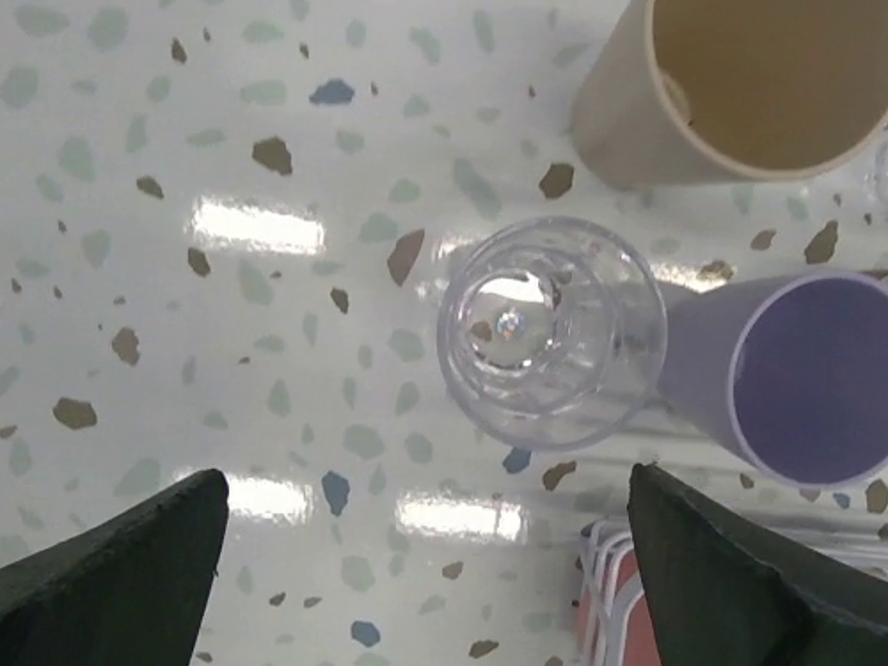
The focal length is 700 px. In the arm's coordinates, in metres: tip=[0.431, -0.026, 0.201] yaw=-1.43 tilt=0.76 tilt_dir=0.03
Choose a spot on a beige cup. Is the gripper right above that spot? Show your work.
Beige cup: at (753, 63)
Going straight down, the gripper lands at: (406, 382)
Offset right in the picture ≈ 0.132 m
Offset up in the picture ≈ 0.131 m
Picture right, in the arm's axes = (cos(yaw), sin(yaw)) = (cos(-1.43), sin(-1.43)) = (0.140, -0.990)
Picture up, in the arm's axes = (-sin(yaw), cos(yaw)) = (0.990, 0.140)
Move = offset right × picture right + offset up × picture up = 0.132 × (0.140, -0.990) + 0.131 × (0.990, 0.140) = (0.148, -0.112) m
New position = tip + move = (0.431, -0.026) + (0.148, -0.112) = (0.579, -0.138) m
Distance to move = √(0.148² + (-0.112)²) = 0.186 m
Lined up (within 0.02 m)? 0.186 ≥ 0.02, so no
